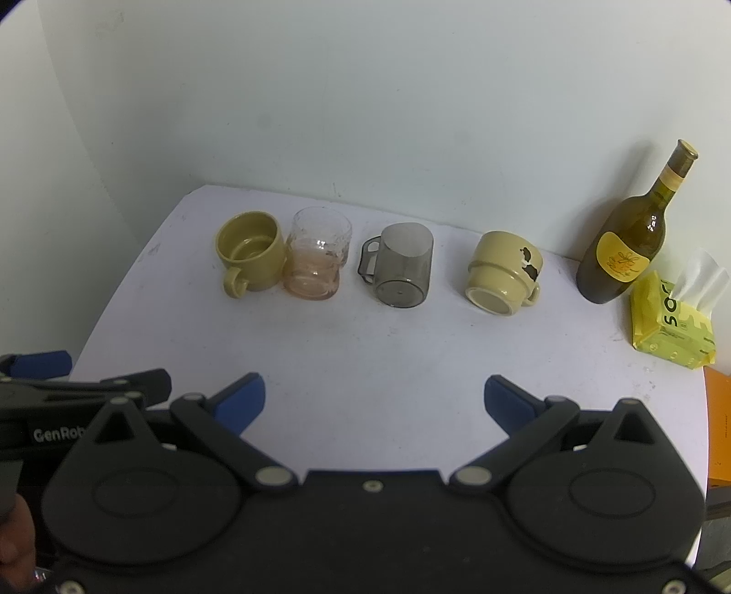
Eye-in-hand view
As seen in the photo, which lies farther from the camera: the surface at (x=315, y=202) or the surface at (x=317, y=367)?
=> surface at (x=315, y=202)
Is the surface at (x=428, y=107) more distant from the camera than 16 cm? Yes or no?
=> Yes
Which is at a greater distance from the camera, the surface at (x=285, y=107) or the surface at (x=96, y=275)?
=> surface at (x=96, y=275)
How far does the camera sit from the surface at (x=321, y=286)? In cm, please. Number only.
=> 40.0
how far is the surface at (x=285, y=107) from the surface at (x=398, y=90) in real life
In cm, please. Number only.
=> 16.2
